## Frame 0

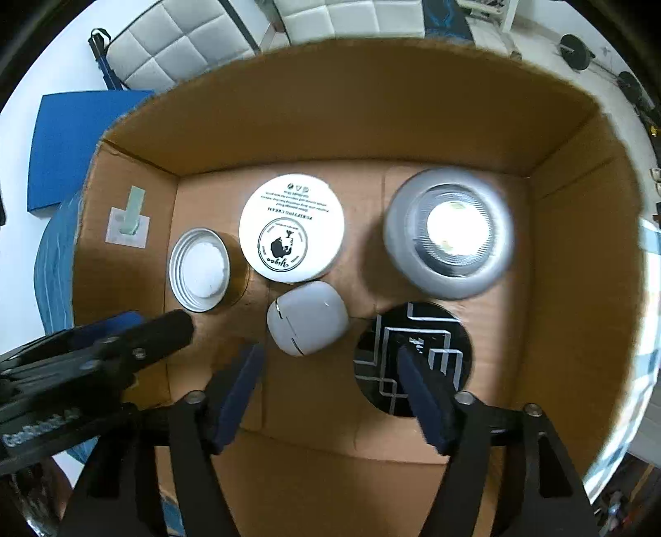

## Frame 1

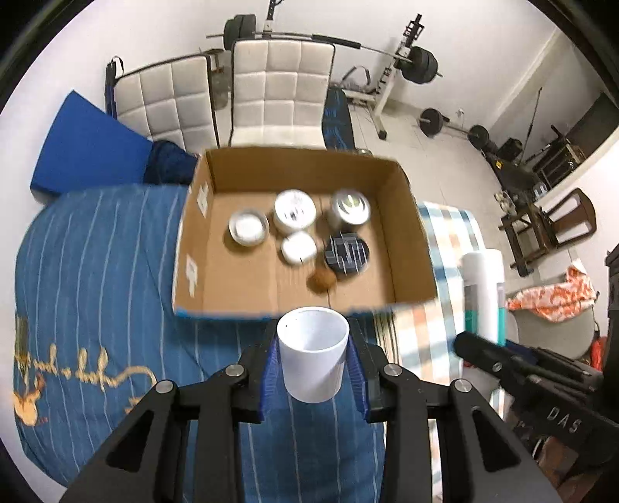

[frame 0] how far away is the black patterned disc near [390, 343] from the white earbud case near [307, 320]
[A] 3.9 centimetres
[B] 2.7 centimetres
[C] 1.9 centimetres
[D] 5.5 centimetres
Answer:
D
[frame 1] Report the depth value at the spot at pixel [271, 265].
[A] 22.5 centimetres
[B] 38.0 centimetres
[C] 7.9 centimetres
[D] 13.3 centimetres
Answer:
B
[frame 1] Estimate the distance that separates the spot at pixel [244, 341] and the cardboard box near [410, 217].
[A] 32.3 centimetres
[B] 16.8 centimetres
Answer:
A
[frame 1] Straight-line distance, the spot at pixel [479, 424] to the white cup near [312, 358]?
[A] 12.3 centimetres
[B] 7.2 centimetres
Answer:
B
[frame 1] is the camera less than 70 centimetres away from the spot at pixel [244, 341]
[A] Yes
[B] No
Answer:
A
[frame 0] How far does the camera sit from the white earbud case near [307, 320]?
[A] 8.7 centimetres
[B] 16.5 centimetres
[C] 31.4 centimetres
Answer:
B
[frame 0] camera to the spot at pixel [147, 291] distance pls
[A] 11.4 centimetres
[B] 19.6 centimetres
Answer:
B
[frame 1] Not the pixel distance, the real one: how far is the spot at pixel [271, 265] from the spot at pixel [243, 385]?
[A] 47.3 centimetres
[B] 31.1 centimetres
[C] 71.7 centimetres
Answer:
B
